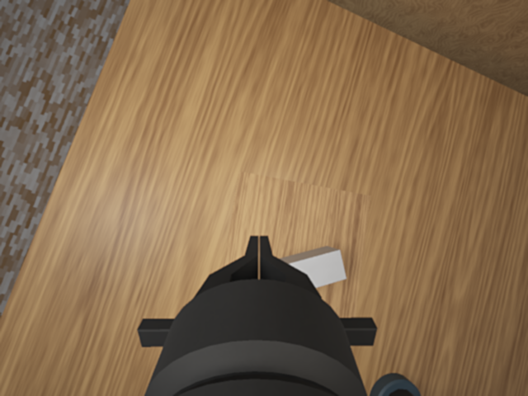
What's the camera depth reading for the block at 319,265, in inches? about 15.3in
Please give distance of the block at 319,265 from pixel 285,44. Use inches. about 15.0in
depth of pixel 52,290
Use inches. about 14.5in
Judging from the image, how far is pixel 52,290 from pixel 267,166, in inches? about 14.4in
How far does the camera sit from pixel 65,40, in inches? about 39.8in
